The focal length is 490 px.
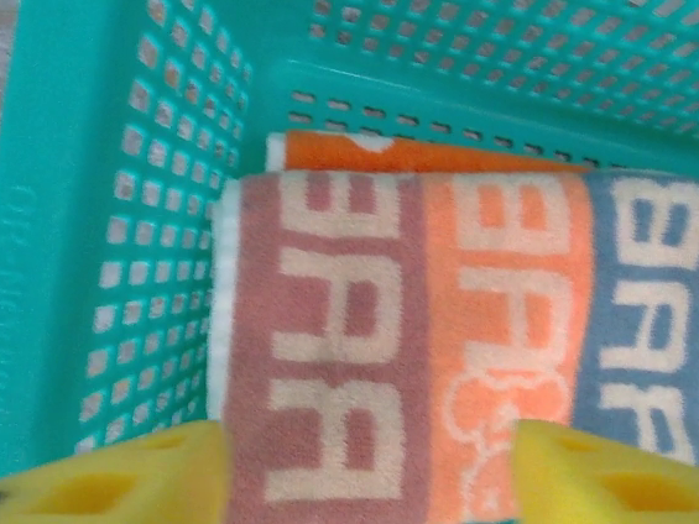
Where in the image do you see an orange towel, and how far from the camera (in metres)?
(417,153), 0.190 metres

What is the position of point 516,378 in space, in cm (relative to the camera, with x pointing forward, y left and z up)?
(17.0, -5.9, -4.2)

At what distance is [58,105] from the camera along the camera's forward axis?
0.314 ft

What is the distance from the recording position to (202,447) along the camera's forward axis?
3.23 inches

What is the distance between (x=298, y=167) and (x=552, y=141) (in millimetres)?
118

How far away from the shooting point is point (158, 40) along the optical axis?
0.386 ft

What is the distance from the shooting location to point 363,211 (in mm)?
167

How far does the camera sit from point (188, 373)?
6.81 inches

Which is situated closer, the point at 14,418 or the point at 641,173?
the point at 14,418

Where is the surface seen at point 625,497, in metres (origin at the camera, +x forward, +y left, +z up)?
(0.070, -0.041, -0.035)

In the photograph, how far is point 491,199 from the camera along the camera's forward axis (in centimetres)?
16.9

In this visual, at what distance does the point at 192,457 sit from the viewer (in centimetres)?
7.8

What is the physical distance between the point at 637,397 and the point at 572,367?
33 millimetres

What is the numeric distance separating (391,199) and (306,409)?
76 millimetres

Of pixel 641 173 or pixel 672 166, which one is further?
pixel 672 166

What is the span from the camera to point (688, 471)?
69mm

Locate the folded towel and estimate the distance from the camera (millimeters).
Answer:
(454, 339), 169 millimeters

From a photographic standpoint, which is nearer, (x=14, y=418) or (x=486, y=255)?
(x=14, y=418)

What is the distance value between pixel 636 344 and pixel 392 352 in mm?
95
